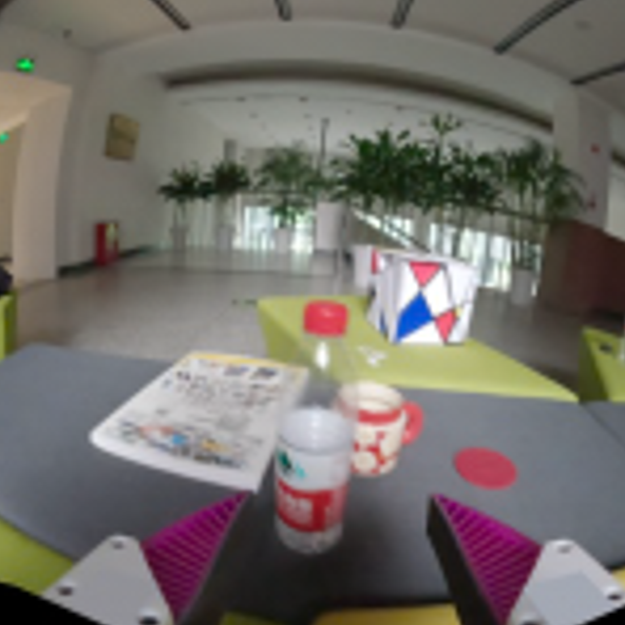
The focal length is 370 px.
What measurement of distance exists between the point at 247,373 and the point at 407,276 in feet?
1.379

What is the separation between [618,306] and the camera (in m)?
3.760

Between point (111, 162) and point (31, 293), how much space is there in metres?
2.252

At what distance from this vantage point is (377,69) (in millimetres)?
4296

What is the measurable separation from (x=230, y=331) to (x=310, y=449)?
196.4 centimetres

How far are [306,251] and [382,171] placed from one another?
282.8cm

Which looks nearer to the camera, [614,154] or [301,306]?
[301,306]

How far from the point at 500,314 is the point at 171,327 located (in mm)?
2807

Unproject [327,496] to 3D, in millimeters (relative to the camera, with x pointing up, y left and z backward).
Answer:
(-147, -10, -272)

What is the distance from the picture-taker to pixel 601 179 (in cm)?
326.8

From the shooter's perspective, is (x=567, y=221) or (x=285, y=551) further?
(x=567, y=221)

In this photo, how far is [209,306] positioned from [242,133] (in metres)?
6.173

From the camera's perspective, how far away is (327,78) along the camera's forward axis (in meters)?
4.748

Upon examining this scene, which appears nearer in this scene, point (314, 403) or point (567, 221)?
point (314, 403)

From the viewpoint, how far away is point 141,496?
0.337m

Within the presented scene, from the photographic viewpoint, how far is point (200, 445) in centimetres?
42.3

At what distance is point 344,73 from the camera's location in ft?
15.145

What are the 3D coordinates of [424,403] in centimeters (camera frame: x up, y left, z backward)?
(-15.4, -19.2, -60.1)

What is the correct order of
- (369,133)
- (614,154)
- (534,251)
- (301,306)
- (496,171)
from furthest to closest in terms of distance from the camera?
(369,133) > (614,154) > (534,251) > (496,171) > (301,306)

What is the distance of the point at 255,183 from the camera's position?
5.727 meters

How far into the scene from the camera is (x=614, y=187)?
18.588ft

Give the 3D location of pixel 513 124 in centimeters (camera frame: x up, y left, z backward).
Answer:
(327.0, -320.4, -488.6)

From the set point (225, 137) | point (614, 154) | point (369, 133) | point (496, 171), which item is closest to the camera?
point (496, 171)
